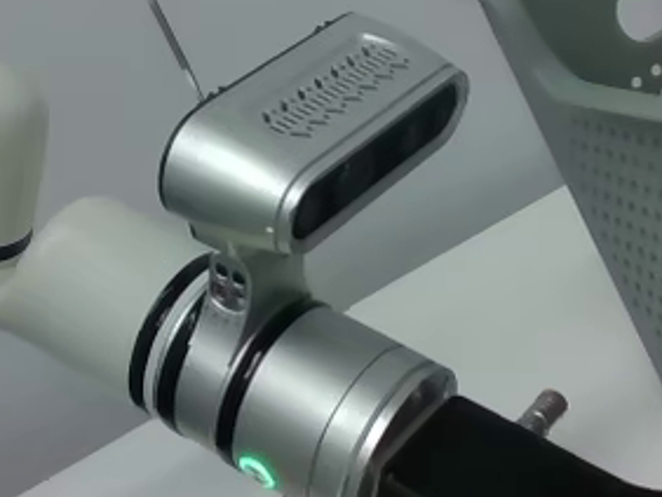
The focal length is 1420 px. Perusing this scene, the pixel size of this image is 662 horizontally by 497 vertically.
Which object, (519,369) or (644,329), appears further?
(519,369)

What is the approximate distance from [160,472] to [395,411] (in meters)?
0.362

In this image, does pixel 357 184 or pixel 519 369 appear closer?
pixel 357 184

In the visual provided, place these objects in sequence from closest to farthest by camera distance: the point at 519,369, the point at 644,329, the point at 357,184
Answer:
the point at 357,184 → the point at 644,329 → the point at 519,369

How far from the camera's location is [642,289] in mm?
531

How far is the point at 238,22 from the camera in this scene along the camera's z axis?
33.29 inches

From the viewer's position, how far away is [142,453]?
78.7 cm

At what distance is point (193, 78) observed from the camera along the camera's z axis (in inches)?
33.43

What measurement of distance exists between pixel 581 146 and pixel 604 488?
14.1 cm

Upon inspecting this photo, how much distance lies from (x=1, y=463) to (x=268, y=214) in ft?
1.847

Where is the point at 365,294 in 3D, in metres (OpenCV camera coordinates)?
(0.022, 0.029, 0.914)

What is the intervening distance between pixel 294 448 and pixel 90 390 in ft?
1.613

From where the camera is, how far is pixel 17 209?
0.490 m

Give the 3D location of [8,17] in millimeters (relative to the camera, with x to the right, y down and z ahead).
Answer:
(-188, -135, 815)

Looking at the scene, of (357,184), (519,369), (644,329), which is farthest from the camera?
(519,369)

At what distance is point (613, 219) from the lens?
1.670 feet

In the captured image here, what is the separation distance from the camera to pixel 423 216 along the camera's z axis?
90.7 cm

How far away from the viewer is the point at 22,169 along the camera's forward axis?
0.487 metres

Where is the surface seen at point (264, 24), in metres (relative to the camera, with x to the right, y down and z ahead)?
(-0.040, -0.135, 0.849)

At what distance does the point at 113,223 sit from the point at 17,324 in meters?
0.050

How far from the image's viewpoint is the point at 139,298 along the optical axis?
0.460m

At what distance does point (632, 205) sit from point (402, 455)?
0.128m
